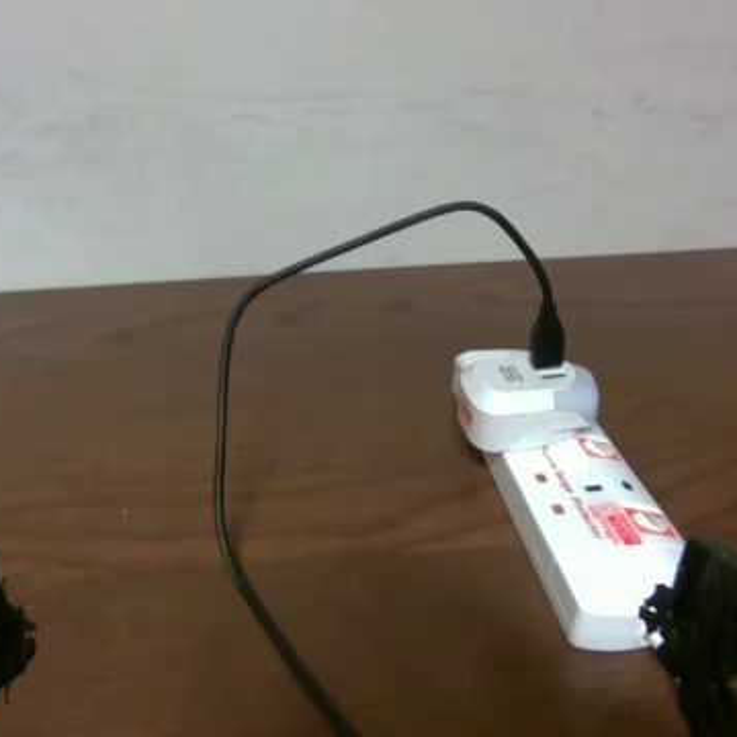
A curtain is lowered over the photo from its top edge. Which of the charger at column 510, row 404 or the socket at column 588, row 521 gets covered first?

the charger

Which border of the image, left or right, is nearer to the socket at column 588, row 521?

right

